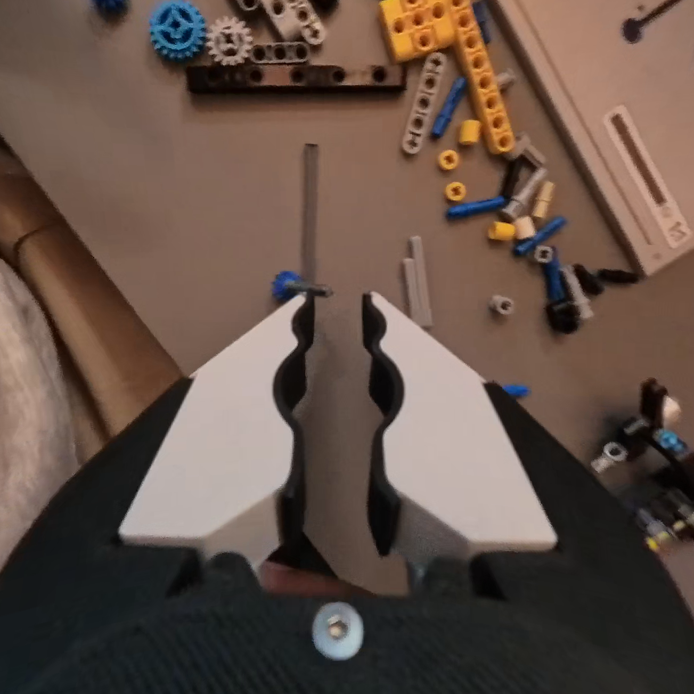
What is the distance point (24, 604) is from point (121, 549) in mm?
12

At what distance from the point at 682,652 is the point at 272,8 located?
8.30 inches

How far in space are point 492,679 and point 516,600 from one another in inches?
0.50

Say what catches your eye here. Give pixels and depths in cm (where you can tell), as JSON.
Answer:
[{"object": "long grey axle", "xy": [310, 204], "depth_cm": 17.9}, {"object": "yellow beam", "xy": [460, 16], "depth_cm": 16.5}, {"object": "black beam", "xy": [294, 78], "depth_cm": 16.7}, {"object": "small dark partial assembly", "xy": [670, 475], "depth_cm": 19.9}, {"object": "blue gear", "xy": [177, 29], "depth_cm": 16.2}, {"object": "short dark axle", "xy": [319, 291]}]

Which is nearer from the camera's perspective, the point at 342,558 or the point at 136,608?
the point at 136,608

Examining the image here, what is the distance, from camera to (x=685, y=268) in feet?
0.642

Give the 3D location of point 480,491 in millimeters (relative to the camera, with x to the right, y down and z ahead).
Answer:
(22, 23, 72)

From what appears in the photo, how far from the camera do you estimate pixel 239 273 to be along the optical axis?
18.5cm

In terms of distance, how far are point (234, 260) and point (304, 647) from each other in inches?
6.23

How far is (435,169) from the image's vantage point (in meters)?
0.181

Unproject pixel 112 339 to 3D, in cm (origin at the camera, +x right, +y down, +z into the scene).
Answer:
(-10.6, -0.4, 19.1)

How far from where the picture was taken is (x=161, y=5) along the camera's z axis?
15.7cm

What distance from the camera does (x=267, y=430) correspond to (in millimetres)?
82

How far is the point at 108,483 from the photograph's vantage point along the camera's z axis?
0.234 feet

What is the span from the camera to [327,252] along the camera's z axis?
185 mm

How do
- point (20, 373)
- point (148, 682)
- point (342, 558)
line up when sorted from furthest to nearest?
1. point (342, 558)
2. point (20, 373)
3. point (148, 682)

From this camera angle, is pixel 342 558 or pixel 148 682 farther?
pixel 342 558

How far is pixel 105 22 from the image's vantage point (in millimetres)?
163
